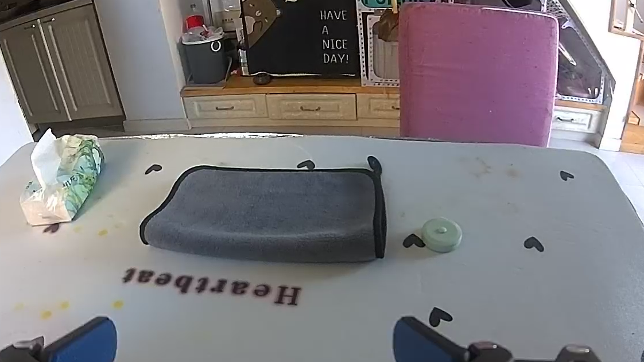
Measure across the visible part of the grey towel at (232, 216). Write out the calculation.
True size: about 30.2 cm
Edge pixels: (143, 221), (384, 208)
Size in the image = sqrt((384 - 143)^2 + (221 - 208)^2) = 241 px
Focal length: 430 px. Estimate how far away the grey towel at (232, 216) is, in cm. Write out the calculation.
Distance = focal length * true size / size in the image = 430 * 30.2 / 241 = 53.9 cm
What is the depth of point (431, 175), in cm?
58.2
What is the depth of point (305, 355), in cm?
38.8
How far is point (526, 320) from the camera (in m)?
0.368
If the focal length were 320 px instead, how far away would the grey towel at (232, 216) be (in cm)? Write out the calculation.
Distance = focal length * true size / size in the image = 320 * 30.2 / 241 = 40.1 cm
